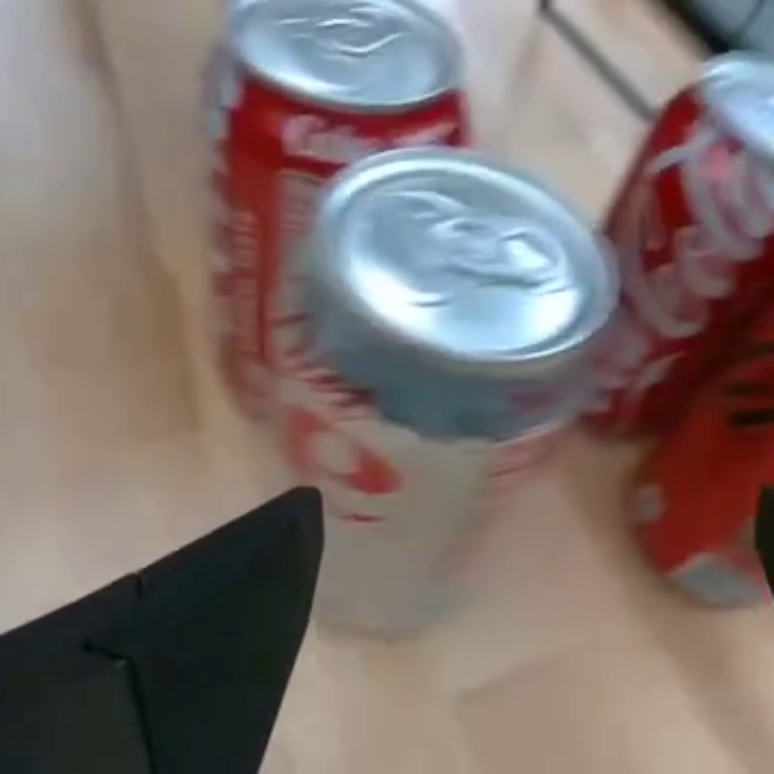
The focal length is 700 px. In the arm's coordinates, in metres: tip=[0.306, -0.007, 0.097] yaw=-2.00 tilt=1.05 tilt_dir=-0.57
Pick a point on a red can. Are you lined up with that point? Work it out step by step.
Red can: at (762, 149)
Spot straight below the gripper: (426, 699)
Error right in the picture ≈ 0.060 m
Error up in the picture ≈ 0.104 m
Picture right, in the arm's axes = (cos(yaw), sin(yaw)) = (cos(-2.00), sin(-2.00)) = (-0.416, -0.909)
Picture up, in the arm's axes = (-sin(yaw), cos(yaw)) = (0.909, -0.416)
Move = error right × picture right + error up × picture up = 0.060 × (-0.416, -0.909) + 0.104 × (0.909, -0.416) = (0.070, -0.098) m
Target = tip + move = (0.306, -0.007) + (0.070, -0.098) = (0.376, -0.105) m
Distance to move = √(0.070² + (-0.098)²) = 0.120 m
Lined up (within 0.02 m)? 0.120 ≥ 0.02, so no
